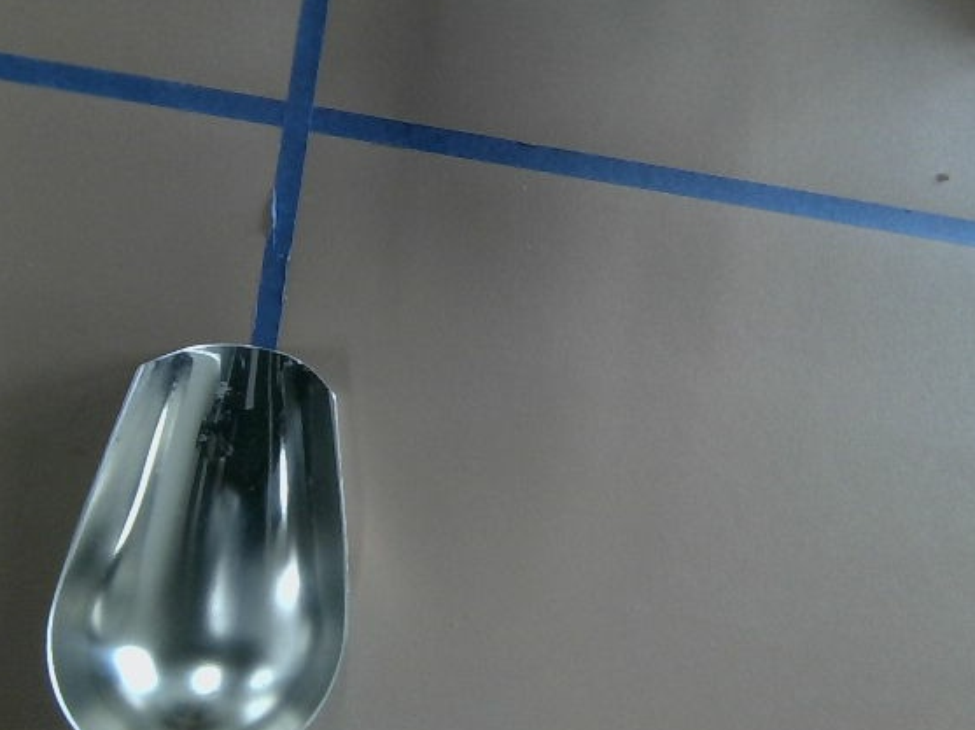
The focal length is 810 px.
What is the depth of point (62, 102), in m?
0.300
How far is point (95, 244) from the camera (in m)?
0.303
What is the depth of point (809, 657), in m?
0.330
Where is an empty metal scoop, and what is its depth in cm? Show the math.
Pixel: (205, 568)
Edge pixels: (76, 532), (345, 622)
Size in the image = sqrt((345 - 76)^2 + (622 - 532)^2) = 284 px
Actual size ≈ 9.7 cm
Depth = focal length * actual size / size in the image = 810 * 9.7 / 284 = 27.7 cm
